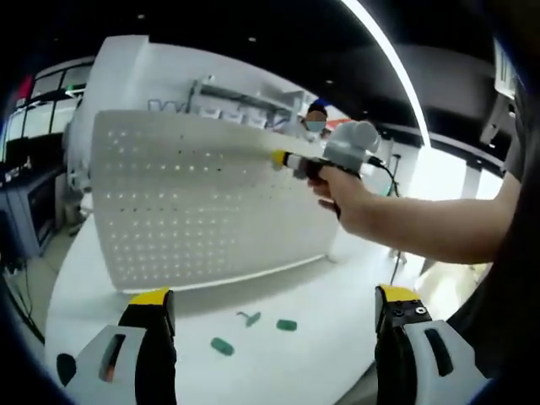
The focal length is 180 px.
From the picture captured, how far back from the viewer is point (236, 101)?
243.4 centimetres

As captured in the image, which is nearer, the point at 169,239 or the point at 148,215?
the point at 148,215

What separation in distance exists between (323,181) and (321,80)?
3.34m

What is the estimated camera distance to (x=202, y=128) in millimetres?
269

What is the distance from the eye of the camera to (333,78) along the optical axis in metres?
2.47

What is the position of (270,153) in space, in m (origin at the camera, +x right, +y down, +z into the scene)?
(-0.004, -0.109, 0.364)

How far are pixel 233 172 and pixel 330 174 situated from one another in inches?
7.16

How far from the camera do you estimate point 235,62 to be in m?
2.16

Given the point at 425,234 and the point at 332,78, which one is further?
the point at 332,78

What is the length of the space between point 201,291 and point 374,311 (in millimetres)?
469

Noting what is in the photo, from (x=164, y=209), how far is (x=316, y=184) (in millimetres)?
273

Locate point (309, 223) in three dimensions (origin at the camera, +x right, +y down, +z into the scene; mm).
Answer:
(110, 50, 524)

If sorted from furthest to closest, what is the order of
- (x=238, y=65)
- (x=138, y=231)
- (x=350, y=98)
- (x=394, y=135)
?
1. (x=394, y=135)
2. (x=350, y=98)
3. (x=238, y=65)
4. (x=138, y=231)

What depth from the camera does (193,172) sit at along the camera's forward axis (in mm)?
291

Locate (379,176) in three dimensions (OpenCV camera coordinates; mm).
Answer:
(3084, -851, 4466)

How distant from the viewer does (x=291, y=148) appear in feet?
1.28

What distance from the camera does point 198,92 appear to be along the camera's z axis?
166.8 cm

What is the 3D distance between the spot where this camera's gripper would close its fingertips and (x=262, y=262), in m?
0.37

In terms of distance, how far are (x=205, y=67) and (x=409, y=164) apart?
5635mm

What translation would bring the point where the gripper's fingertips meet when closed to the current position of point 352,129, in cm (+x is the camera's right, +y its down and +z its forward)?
(11.3, -15.6, 8.9)

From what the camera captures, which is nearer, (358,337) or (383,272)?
(358,337)

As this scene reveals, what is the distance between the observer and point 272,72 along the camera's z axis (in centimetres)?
255.2

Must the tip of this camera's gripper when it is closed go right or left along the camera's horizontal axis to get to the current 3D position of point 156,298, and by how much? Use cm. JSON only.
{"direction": "left", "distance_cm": 6.5}

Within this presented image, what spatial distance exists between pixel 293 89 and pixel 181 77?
6.722 feet

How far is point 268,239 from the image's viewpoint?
1.487ft

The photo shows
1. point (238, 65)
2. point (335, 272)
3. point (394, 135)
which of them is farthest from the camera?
point (394, 135)

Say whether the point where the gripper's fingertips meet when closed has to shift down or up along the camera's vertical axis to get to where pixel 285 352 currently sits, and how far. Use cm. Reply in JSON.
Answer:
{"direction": "down", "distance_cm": 23.1}
